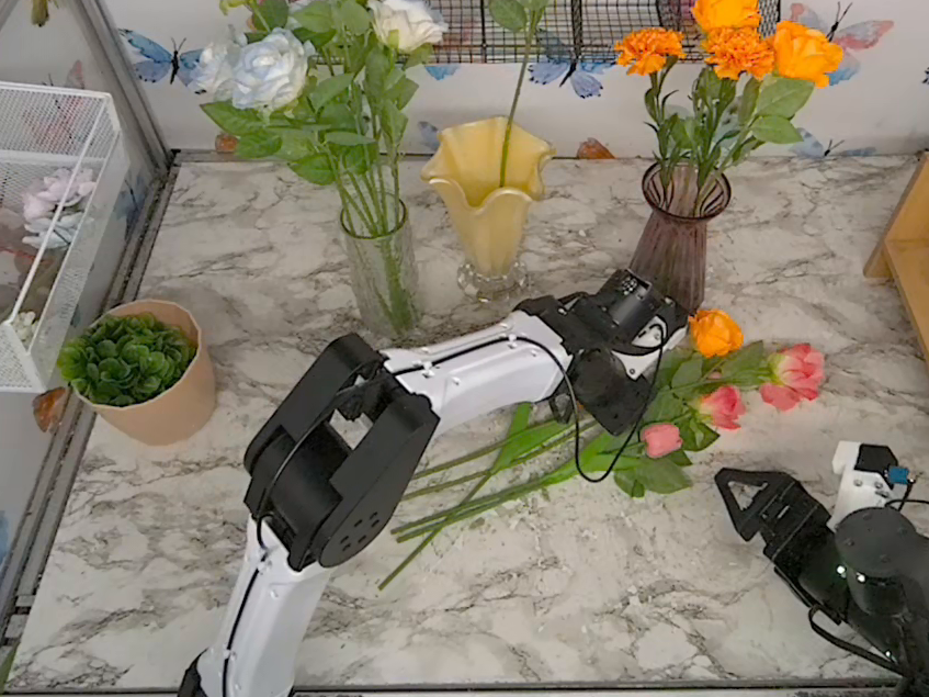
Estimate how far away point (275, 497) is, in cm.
54.9
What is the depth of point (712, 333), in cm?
99.0
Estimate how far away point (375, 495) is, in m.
0.53
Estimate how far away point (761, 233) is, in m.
1.15
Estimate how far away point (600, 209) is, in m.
1.18
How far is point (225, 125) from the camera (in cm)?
84.1
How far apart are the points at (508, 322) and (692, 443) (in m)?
0.38
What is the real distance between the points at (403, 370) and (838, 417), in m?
0.63
